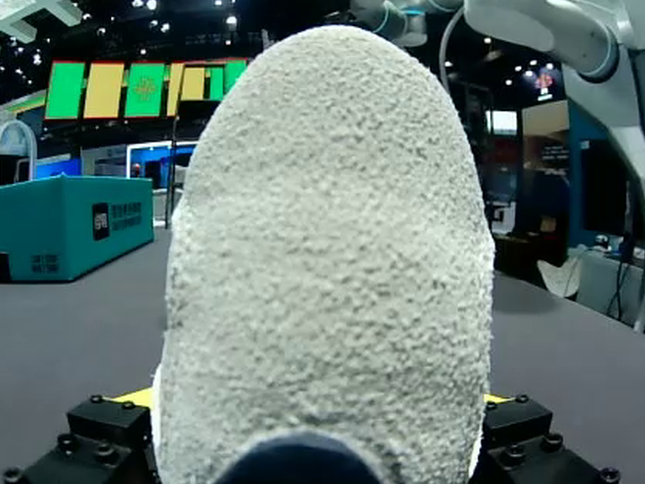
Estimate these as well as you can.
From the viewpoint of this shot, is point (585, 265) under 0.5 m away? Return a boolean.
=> false
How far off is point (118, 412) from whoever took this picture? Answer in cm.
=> 6.2 cm
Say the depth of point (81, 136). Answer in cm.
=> 416.4 cm
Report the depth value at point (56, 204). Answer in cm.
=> 31.5 cm
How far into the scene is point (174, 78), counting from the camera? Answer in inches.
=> 173.6 in
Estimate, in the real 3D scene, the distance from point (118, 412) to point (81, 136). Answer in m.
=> 5.991 m
